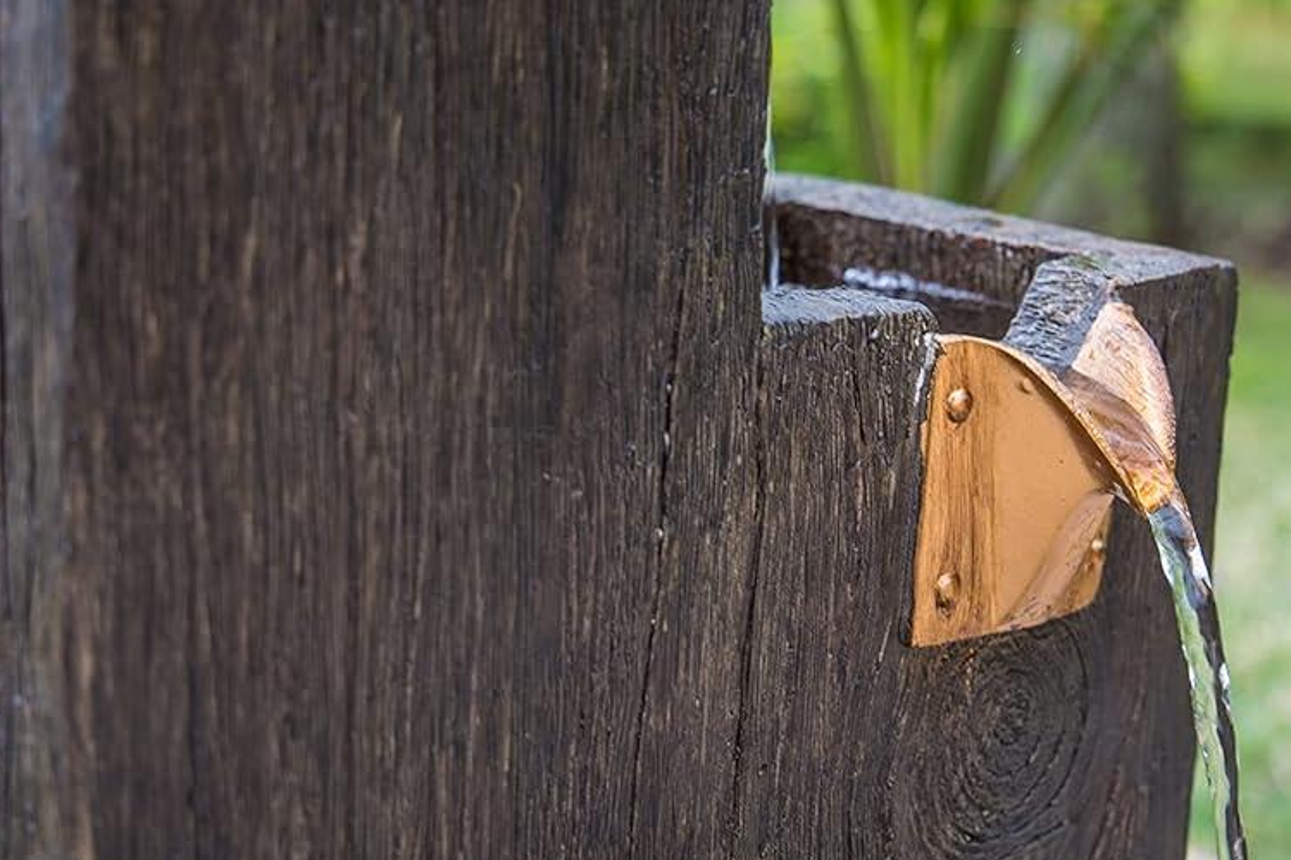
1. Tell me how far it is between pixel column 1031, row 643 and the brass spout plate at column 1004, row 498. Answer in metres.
I'd say 0.05 metres.
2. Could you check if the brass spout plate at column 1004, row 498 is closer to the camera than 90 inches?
Yep.
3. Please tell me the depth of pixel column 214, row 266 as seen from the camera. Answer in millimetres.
Its depth is about 978 millimetres.
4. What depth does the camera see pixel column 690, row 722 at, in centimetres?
Depth: 105 centimetres.
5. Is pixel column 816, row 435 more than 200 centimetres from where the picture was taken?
Nope.
